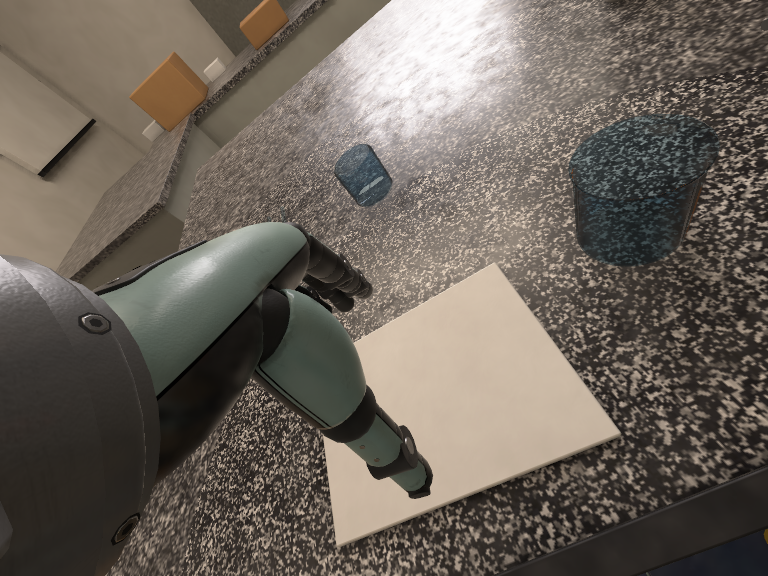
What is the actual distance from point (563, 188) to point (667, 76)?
0.236m

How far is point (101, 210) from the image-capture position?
2411mm

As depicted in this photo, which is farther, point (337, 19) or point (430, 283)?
point (337, 19)

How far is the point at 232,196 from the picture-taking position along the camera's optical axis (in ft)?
3.827

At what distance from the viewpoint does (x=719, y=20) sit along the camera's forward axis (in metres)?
0.478

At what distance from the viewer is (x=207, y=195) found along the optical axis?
1.326m

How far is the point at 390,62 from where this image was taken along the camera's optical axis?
3.428 feet

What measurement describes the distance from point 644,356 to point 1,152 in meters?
4.301

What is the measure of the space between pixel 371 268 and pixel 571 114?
1.424 ft

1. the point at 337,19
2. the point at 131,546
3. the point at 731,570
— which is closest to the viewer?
the point at 131,546

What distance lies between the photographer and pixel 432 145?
690 millimetres

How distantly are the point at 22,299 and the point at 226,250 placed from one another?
0.165ft

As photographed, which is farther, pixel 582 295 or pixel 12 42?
pixel 12 42

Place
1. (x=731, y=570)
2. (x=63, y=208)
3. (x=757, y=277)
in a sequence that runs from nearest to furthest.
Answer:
(x=757, y=277) < (x=731, y=570) < (x=63, y=208)

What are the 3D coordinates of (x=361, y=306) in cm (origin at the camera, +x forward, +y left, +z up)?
(55.6, 4.0, -3.3)

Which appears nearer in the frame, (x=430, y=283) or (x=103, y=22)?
(x=430, y=283)

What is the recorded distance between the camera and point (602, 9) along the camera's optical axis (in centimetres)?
63.0

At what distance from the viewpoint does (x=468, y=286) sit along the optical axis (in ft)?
1.508

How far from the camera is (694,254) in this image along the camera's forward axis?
34.3 cm

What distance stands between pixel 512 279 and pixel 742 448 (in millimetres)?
258

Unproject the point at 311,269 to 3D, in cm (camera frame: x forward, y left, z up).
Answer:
(15.2, 3.5, 0.9)

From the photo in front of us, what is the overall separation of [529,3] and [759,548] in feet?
4.250

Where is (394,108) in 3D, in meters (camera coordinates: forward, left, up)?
(0.867, -0.029, 0.498)
